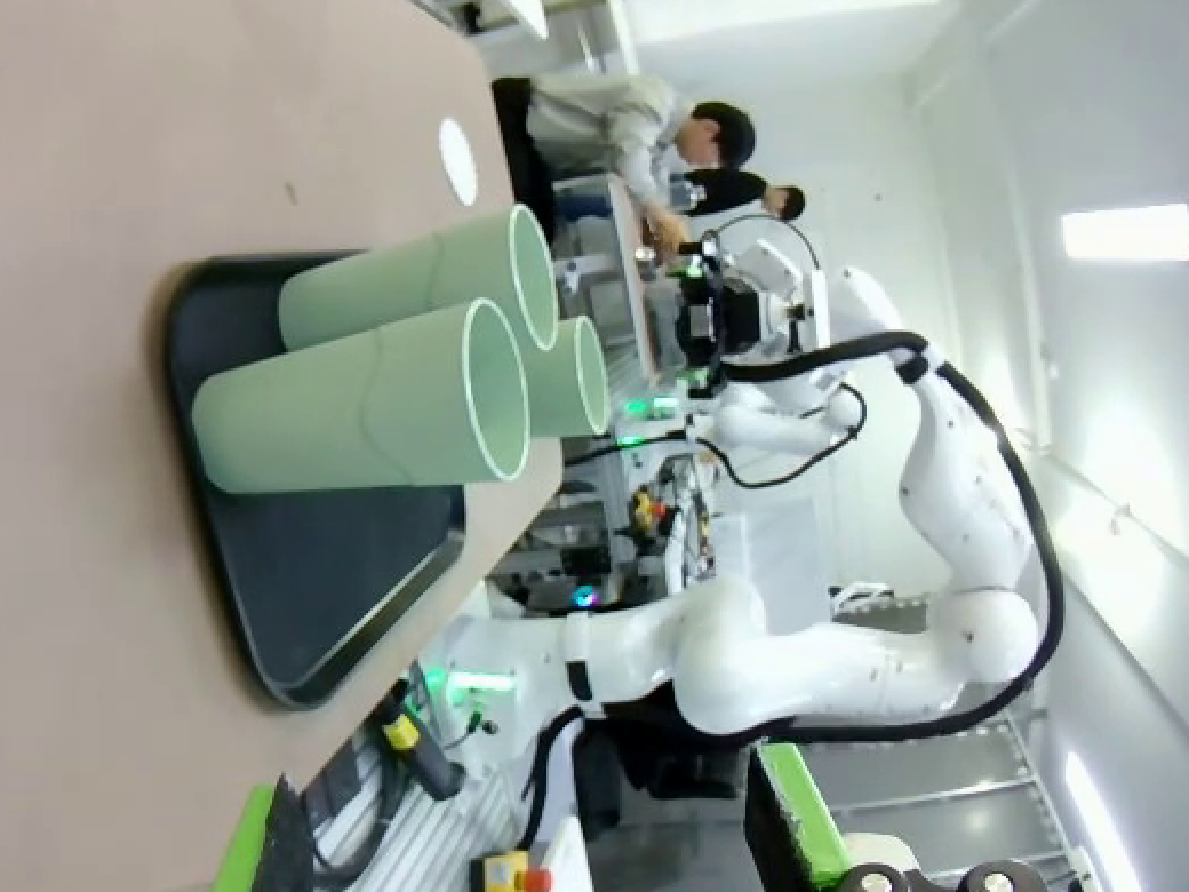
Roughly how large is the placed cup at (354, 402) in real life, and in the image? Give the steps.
Actual size ~ 17.2 cm
Endpoints: (192, 418), (524, 386)
Size in pixels = sqrt((524 - 192)**2 + (418 - 386)**2) = 334 px
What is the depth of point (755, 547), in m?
2.393
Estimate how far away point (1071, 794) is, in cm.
302.9
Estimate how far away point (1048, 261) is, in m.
3.208
